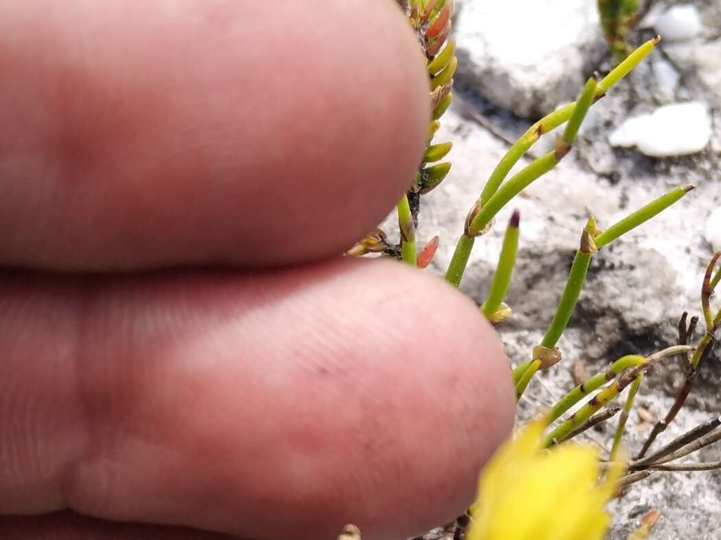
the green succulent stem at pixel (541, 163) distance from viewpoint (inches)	4.1
